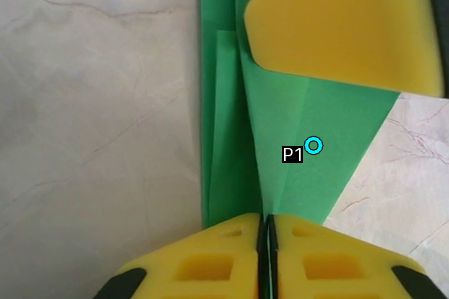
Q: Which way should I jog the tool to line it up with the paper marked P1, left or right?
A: From what I can see, right.
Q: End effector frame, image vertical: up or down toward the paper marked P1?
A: Go up.
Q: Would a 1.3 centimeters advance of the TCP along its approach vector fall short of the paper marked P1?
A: yes
